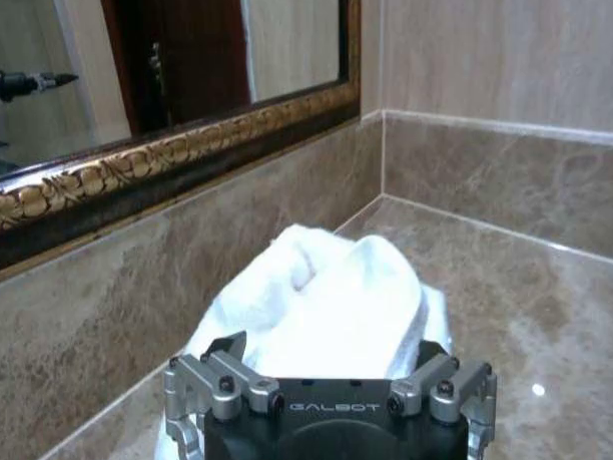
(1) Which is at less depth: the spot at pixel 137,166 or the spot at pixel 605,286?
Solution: The spot at pixel 137,166.
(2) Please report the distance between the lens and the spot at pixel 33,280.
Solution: 25.1 centimeters.
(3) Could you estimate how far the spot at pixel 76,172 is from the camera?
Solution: 25.2 centimeters.
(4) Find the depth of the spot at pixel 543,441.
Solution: 26.6 centimeters.
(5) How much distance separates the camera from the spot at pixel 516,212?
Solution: 49.1 centimeters.
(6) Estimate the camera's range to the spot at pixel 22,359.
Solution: 25.4 centimeters.
